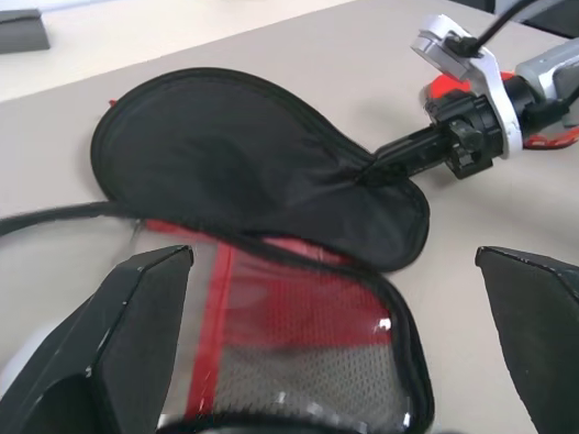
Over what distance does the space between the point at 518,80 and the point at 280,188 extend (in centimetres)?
18.5

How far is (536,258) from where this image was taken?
0.273 feet

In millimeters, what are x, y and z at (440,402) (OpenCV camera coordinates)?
(81, 100, 228)

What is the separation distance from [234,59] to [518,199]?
1.100 ft

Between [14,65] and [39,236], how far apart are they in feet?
0.924

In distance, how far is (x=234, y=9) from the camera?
0.638m

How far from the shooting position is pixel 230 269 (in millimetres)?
269

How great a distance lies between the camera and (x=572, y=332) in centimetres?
6.8

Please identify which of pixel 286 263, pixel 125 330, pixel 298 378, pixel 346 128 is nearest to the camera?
pixel 125 330

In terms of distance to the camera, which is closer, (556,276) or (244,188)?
(556,276)

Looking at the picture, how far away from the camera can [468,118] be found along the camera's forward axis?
0.973 ft

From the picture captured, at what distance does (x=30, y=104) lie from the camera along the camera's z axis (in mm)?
401

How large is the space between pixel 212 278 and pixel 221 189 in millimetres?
86

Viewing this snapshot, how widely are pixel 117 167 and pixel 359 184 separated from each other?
0.612ft

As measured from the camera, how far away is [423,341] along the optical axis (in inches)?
9.93

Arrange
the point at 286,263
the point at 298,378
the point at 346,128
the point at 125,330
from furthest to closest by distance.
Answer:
the point at 346,128
the point at 286,263
the point at 298,378
the point at 125,330

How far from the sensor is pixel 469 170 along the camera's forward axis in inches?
12.30

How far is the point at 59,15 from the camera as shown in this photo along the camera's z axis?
57.0 cm

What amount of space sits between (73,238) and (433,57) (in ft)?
0.886

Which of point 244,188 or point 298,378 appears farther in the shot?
point 244,188

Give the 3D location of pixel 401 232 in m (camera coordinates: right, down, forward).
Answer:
(0.080, 0.011, 0.309)

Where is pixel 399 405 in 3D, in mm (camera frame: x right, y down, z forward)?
(57, 98, 220)

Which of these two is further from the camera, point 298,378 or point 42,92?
point 42,92
